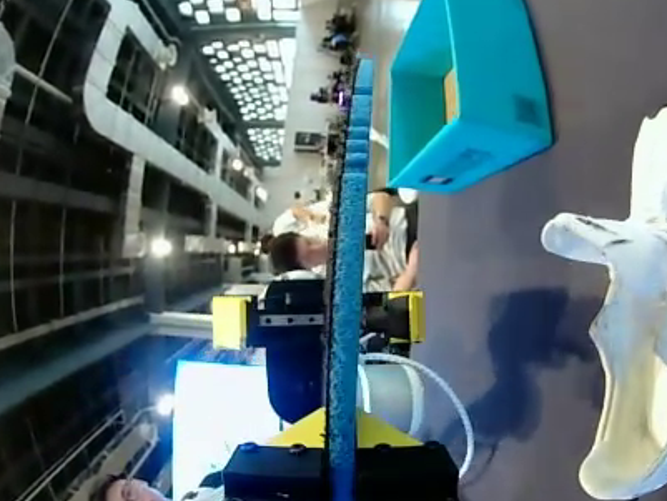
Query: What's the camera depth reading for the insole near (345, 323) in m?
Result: ~0.09 m
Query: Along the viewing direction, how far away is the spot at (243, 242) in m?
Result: ~7.78 m
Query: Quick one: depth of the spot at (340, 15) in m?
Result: ~5.70 m
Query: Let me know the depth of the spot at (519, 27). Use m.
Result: ~0.38 m
